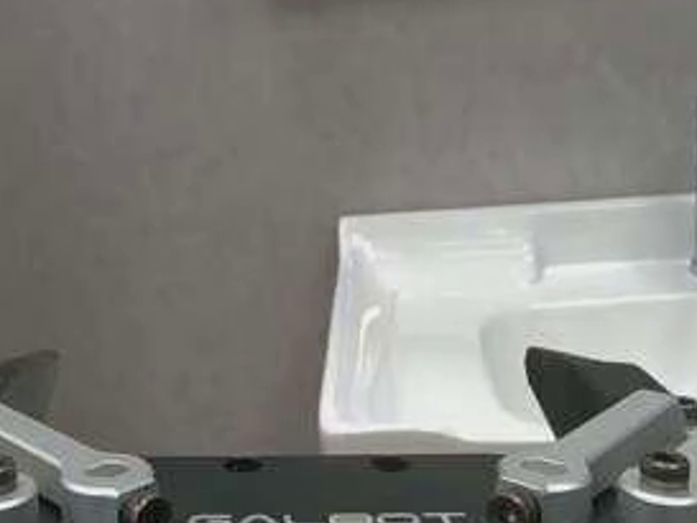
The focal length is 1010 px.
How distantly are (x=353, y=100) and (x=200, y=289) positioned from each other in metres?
0.269

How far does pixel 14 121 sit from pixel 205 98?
21.5 centimetres

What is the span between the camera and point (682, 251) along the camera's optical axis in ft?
3.467

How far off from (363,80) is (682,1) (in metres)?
0.320

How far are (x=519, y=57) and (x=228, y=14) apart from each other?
29.9cm

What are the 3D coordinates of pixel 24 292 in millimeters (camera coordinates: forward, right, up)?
(1118, -365, -36)

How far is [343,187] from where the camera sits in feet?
3.499

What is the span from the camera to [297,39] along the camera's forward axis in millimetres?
1018

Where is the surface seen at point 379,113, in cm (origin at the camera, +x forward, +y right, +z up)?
(104.0, 3.2, 15.4)

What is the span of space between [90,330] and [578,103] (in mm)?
582

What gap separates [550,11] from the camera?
100.2cm

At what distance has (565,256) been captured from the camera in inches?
41.71

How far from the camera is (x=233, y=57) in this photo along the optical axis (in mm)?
1026

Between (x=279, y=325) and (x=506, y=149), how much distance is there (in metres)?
0.310

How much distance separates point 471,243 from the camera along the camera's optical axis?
106.6 cm

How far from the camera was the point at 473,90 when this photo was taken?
1.030 meters

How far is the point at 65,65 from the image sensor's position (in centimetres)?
103.5

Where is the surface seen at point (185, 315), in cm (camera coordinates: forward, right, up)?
(111.9, -18.1, -5.9)
